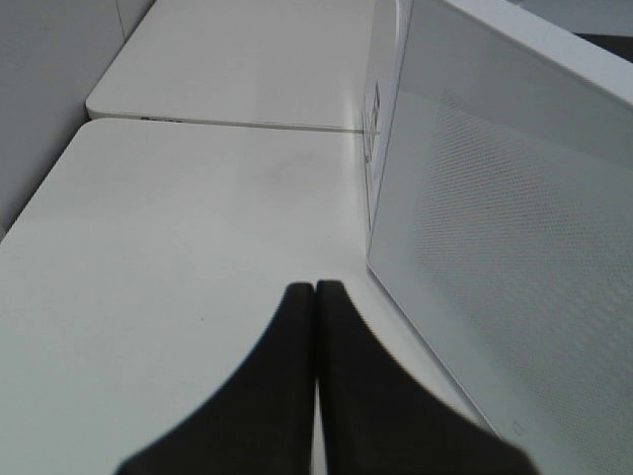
Which is the more distant of the spot at (13,308) and the spot at (21,51)?
Answer: the spot at (21,51)
How far away does the spot at (610,238) sit from the point where this was shot in mm?
Answer: 223 millimeters
hey which is further back, the spot at (609,122) or the spot at (451,221)
Answer: the spot at (451,221)
Which is closer to the camera if you compare the spot at (246,69) and the spot at (333,267)?
Answer: the spot at (333,267)
